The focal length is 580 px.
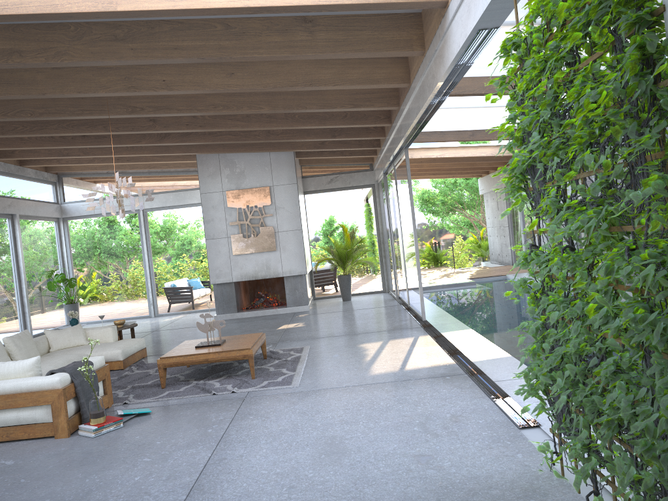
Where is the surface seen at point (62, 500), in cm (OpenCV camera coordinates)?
(-168, 155, 358)

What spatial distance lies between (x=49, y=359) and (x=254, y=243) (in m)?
5.42

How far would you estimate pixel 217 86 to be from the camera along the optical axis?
22.2ft

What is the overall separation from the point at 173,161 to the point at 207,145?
1.46 metres

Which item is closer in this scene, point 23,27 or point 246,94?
point 23,27

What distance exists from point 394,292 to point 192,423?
8174 millimetres

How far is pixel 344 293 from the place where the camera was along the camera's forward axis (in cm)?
1319

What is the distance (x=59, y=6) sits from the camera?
4.42 metres

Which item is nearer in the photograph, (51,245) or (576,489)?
(576,489)

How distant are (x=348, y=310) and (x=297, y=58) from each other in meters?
6.63

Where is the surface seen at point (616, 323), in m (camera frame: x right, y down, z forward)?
(0.99, 0.26, 2.03)

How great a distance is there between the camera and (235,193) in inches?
475

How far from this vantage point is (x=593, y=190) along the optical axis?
2152 millimetres

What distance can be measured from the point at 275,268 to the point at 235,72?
5.90 m

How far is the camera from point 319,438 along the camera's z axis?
13.8 feet

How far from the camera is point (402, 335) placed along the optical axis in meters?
8.03

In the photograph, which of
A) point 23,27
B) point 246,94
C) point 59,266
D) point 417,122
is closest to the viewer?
point 23,27

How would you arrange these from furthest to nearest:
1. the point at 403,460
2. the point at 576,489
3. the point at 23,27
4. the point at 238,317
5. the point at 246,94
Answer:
the point at 238,317
the point at 246,94
the point at 23,27
the point at 403,460
the point at 576,489

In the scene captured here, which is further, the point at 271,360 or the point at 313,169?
the point at 313,169

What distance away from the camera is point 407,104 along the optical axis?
7210 millimetres

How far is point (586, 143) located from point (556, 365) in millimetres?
1195

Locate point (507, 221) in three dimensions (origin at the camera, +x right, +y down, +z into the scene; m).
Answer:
(5.43, -0.91, 18.14)

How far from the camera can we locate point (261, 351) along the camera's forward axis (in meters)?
7.89
